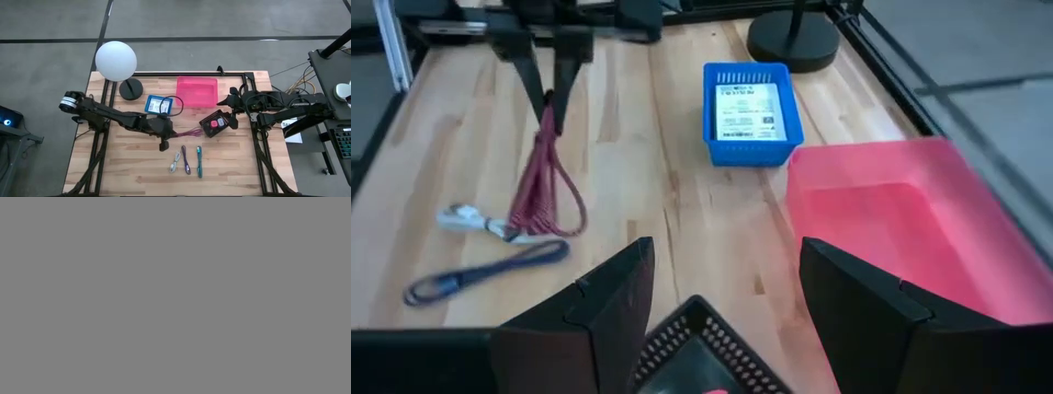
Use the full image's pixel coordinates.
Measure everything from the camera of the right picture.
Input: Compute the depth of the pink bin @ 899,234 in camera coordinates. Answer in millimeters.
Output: approximately 394 millimeters
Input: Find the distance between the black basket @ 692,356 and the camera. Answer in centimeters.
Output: approximately 31.8 centimeters
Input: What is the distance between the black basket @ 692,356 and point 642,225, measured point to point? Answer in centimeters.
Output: approximately 15.0 centimeters
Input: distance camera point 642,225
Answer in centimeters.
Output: approximately 40.2 centimeters
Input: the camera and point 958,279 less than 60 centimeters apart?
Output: yes
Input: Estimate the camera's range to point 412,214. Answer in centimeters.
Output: approximately 41.1 centimeters
